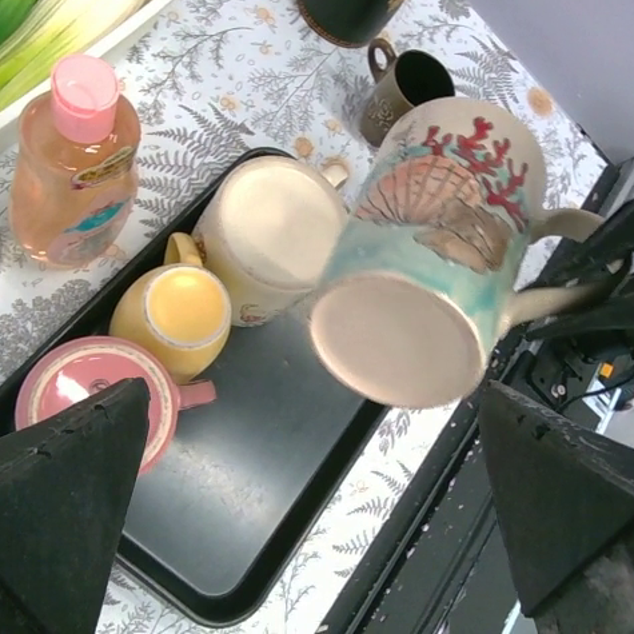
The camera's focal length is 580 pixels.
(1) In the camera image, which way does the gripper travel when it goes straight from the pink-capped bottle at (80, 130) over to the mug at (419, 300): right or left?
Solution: right
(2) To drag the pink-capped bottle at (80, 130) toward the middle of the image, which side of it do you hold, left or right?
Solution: right
